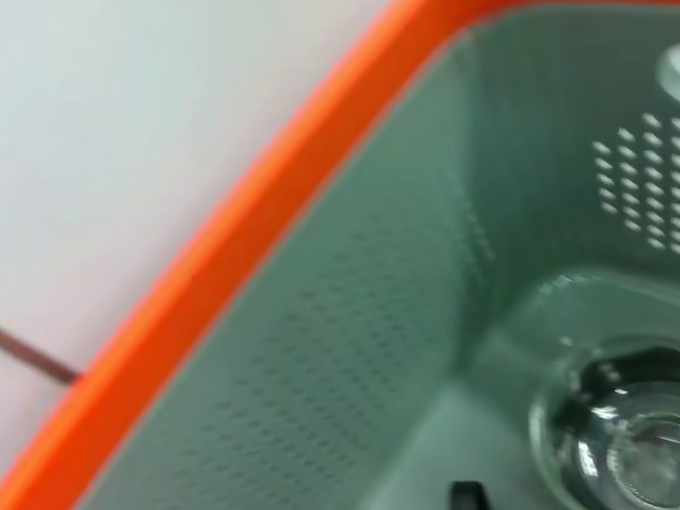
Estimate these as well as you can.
**Question:** What's the depth to the surface at 628,22? Roughly is fine.
**Answer:** Approximately 23 cm

**Question:** Work out how far the surface at 55,428 is from the camera's viewpoint. Roughly is fine.
**Answer:** Approximately 20 cm

**Question:** Tell me the distance from the viewpoint to the surface at 20,391. Roughly is fine.
**Answer:** Approximately 22 cm

